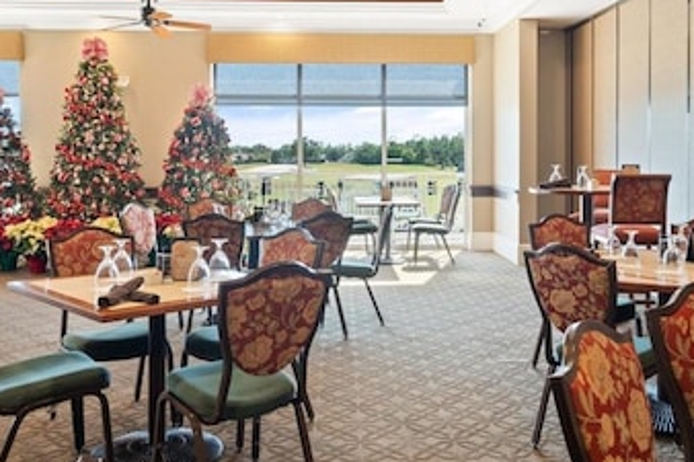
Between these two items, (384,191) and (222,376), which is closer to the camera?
(222,376)

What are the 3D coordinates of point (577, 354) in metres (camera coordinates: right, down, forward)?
(0.52, 0.27, 1.65)

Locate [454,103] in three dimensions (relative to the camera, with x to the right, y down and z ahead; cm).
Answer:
(161, -190, 1066)

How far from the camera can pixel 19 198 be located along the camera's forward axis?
9157 millimetres

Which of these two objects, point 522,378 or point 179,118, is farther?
point 179,118

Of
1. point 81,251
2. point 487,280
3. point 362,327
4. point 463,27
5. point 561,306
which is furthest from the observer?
point 463,27

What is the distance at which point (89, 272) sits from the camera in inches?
171

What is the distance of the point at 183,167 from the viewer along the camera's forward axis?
9438mm

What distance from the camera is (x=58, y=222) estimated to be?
8970 millimetres

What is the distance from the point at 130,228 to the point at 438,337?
8.79ft

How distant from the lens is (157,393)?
11.6 ft

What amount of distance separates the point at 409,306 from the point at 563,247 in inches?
138

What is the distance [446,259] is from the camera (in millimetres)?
9707

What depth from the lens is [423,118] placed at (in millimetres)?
10705

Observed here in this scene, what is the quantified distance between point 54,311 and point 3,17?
4786 millimetres

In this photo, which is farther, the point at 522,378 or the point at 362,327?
the point at 362,327

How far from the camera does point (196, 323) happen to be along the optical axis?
6.21m

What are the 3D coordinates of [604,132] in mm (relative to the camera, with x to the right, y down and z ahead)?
(3196, -1225, 8847)

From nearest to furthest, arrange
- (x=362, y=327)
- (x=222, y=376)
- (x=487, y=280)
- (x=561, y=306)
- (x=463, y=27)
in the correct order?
(x=222, y=376) → (x=561, y=306) → (x=362, y=327) → (x=487, y=280) → (x=463, y=27)

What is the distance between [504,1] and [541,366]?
525cm

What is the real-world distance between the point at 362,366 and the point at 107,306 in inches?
90.6

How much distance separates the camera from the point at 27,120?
10.1 metres

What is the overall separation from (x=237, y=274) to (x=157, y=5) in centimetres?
648
